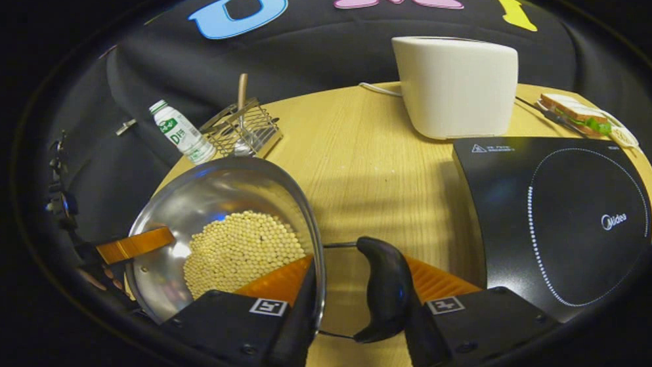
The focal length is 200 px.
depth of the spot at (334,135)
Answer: Estimated at 298 millimeters.
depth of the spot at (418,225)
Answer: Estimated at 161 millimeters.
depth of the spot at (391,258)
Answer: Estimated at 106 millimeters.
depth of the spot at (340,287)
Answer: Estimated at 148 millimeters.
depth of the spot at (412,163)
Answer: Estimated at 211 millimeters.
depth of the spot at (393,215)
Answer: Estimated at 178 millimeters.
